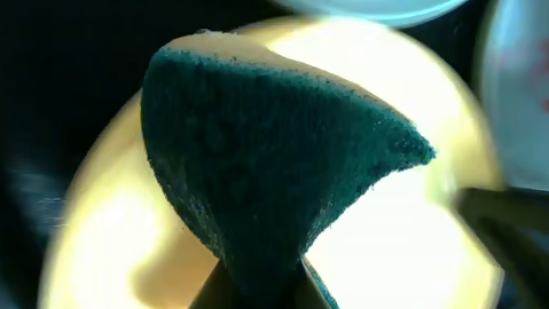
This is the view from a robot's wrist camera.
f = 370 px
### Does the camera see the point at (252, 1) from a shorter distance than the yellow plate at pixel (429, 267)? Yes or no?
Yes

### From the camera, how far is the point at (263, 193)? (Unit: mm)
69 mm

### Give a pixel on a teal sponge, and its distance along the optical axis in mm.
(268, 182), 69 mm

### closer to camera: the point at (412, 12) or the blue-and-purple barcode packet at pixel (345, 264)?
The camera can't see the blue-and-purple barcode packet from here.

